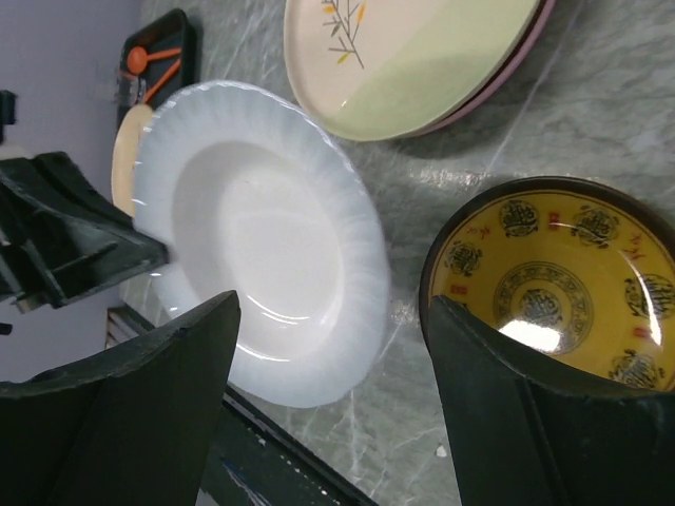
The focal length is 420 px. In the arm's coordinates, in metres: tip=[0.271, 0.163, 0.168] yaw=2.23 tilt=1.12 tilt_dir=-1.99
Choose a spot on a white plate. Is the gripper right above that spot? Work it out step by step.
White plate: pixel (261, 210)
Spot straight below the gripper: (508, 288)
Offset right in the picture ≈ -0.091 m
Offset up in the picture ≈ 0.045 m
Picture right, in the arm's axes = (cos(yaw), sin(yaw)) = (cos(2.23), sin(2.23)) = (-0.612, 0.790)
Picture up, in the arm's axes = (-sin(yaw), cos(yaw)) = (-0.790, -0.612)
Move = offset right × picture right + offset up × picture up = -0.091 × (-0.612, 0.790) + 0.045 × (-0.790, -0.612) = (0.020, -0.099) m
Goal = tip + move = (0.271, 0.163) + (0.020, -0.099) = (0.291, 0.064) m
Length of the move = √(0.020² + (-0.099)²) = 0.101 m
Lined up (within 0.02 m)? 0.101 ≥ 0.02, so no
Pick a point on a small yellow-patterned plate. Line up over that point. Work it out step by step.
Small yellow-patterned plate: pixel (561, 263)
Spot straight below the gripper: (508, 288)
Offset right in the picture ≈ 0.031 m
Offset up in the picture ≈ 0.015 m
Picture right, in the arm's axes = (cos(yaw), sin(yaw)) = (cos(2.23), sin(2.23)) = (-0.612, 0.790)
Picture up, in the arm's axes = (-sin(yaw), cos(yaw)) = (-0.790, -0.612)
Move = offset right × picture right + offset up × picture up = 0.031 × (-0.612, 0.790) + 0.015 × (-0.790, -0.612) = (-0.031, 0.015) m
Goal = tip + move = (0.271, 0.163) + (-0.031, 0.015) = (0.240, 0.178) m
Length of the move = √((-0.031)² + 0.015²) = 0.034 m
Lined up to begin with (within 0.02 m)? 0.034 ≥ 0.02, so no
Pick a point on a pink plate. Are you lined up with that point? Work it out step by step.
Pink plate: pixel (540, 20)
Spot straight below the gripper: (508, 288)
Offset right in the picture ≈ 0.030 m
Offset up in the picture ≈ 0.148 m
Picture right, in the arm's axes = (cos(yaw), sin(yaw)) = (cos(2.23), sin(2.23)) = (-0.612, 0.790)
Picture up, in the arm's axes = (-sin(yaw), cos(yaw)) = (-0.790, -0.612)
Move = offset right × picture right + offset up × picture up = 0.030 × (-0.612, 0.790) + 0.148 × (-0.790, -0.612) = (-0.135, -0.067) m
Goal = tip + move = (0.271, 0.163) + (-0.135, -0.067) = (0.136, 0.096) m
Length of the move = √((-0.135)² + (-0.067)²) = 0.151 m
Lined up (within 0.02 m)? 0.151 ≥ 0.02, so no
